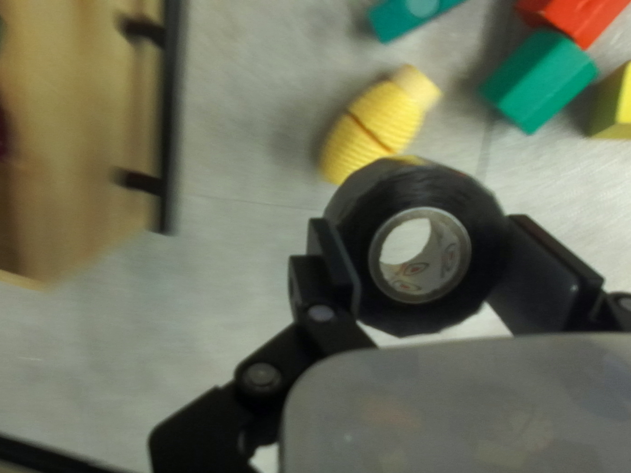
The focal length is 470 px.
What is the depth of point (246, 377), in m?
0.10
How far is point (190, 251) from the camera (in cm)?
36.0
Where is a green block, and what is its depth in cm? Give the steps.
Pixel: (547, 71)
Edges: (513, 53), (565, 105)
Apparent span = sqrt((565 - 513)^2 + (105 - 53)^2) = 74 px
Actual span: about 3.6 cm
Distance = focal length * actual span / apparent span = 470 * 3.6 / 74 = 22.9 cm
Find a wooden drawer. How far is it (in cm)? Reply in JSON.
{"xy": [68, 69], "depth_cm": 20.3}
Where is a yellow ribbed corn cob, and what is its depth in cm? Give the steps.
Pixel: (375, 130)
Edges: (326, 178), (427, 77)
Apparent span = sqrt((427 - 326)^2 + (178 - 77)^2) = 143 px
Actual span: about 7.6 cm
Distance = focal length * actual span / apparent span = 470 * 7.6 / 143 = 25.0 cm
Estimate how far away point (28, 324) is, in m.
0.44
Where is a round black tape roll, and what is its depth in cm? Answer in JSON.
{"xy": [424, 293], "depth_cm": 15.3}
